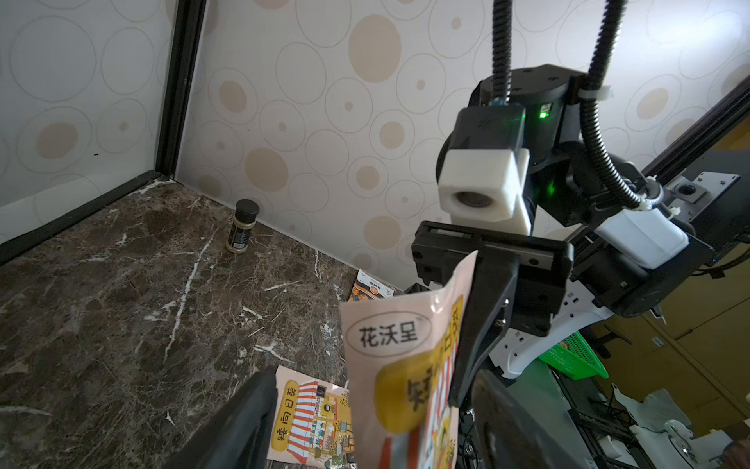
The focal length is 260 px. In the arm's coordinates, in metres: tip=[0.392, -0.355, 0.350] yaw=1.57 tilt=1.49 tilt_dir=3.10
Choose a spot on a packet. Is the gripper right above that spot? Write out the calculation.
Packet: pixel (402, 331)
Spot straight below the gripper: (371, 382)
Gap right in the image ≈ -0.001 m
Gap up in the image ≈ 0.004 m
Image right, in the arm's axes = (cos(yaw), sin(yaw)) = (cos(1.57), sin(1.57)) = (0.001, 1.000)
Image up, in the arm's axes = (-sin(yaw), cos(yaw)) = (-1.000, 0.001)
Move = gap right · image right + gap up · image up = -0.001 · (0.001, 1.000) + 0.004 · (-1.000, 0.001) = (-0.004, -0.001) m
Goal = tip + move = (0.392, -0.355) + (-0.004, -0.001) = (0.388, -0.356) m
Distance to move = √((-0.004)² + (-0.001)²) = 0.004 m
Lined up (within 0.02 m)? 0.004 < 0.02, so yes
